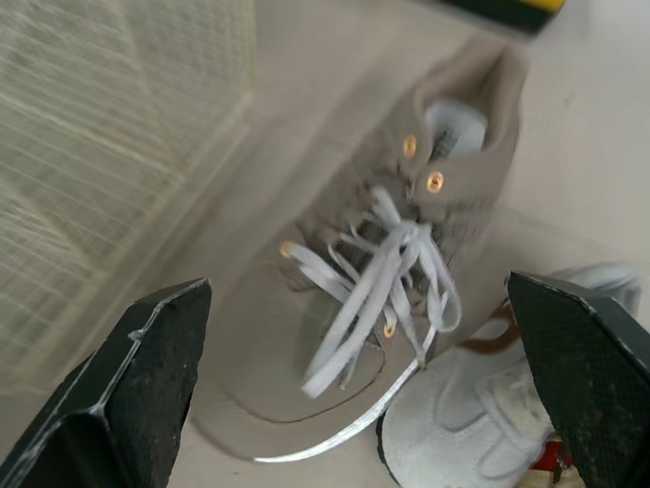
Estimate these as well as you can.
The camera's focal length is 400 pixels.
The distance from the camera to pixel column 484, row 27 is 355 mm.
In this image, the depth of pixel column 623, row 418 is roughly 63 mm.
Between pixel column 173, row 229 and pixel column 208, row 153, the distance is 62 mm.
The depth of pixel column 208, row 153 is 269 mm.
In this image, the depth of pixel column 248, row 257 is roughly 237 mm.
